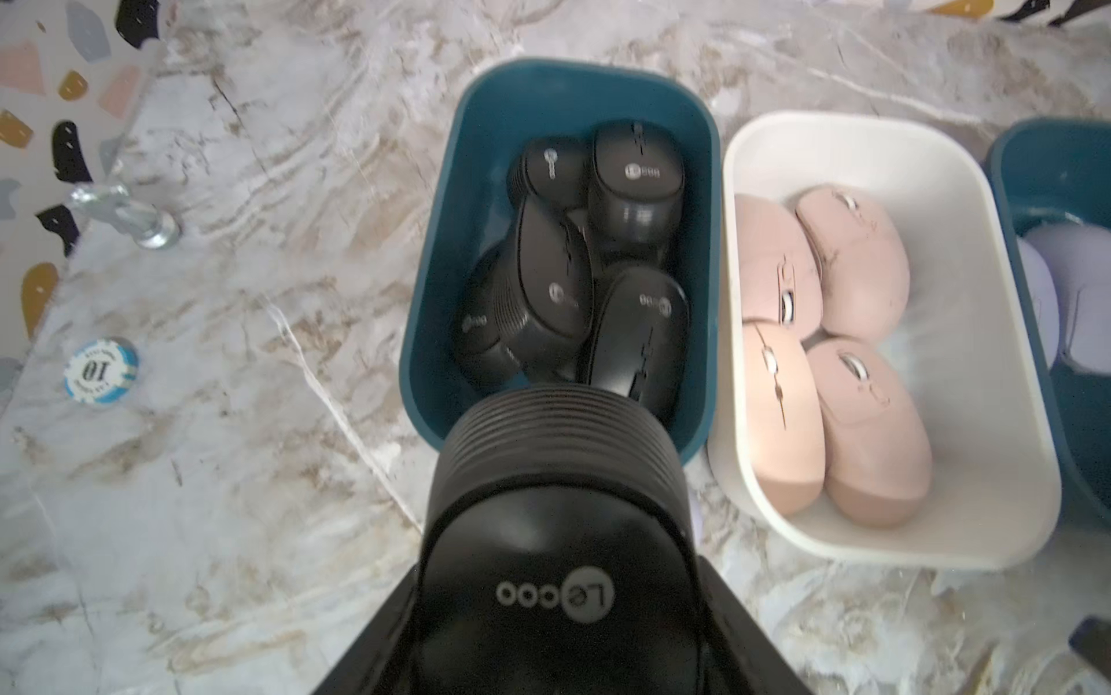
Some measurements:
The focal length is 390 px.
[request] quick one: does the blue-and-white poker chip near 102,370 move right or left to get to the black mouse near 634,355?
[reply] Right.
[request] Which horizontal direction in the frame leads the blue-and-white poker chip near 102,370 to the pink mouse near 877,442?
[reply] Right.
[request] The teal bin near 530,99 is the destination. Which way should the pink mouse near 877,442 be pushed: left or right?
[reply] Left.
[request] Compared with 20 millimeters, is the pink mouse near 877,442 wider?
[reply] Yep.
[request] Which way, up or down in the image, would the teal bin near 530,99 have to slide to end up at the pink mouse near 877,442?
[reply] Down.
